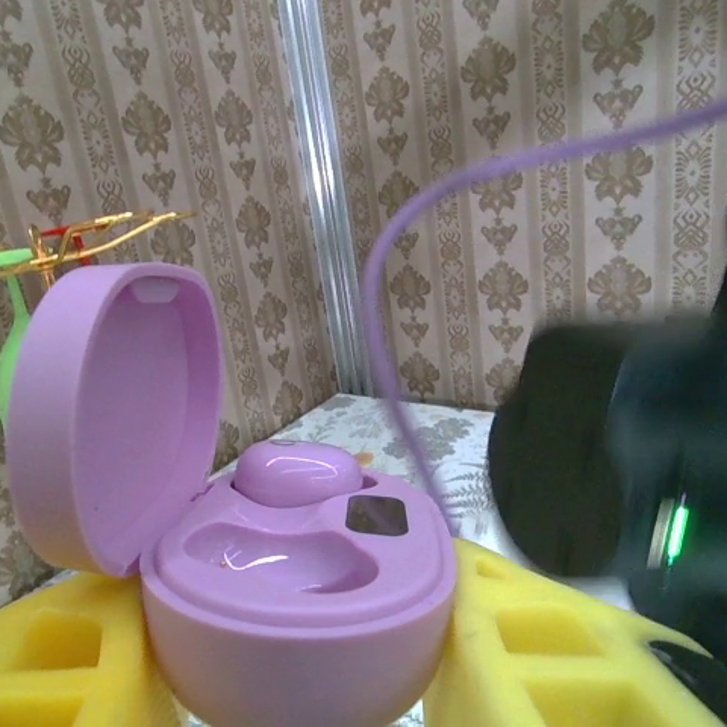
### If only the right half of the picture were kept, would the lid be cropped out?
Yes

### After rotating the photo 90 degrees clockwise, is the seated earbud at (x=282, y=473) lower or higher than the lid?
Lower

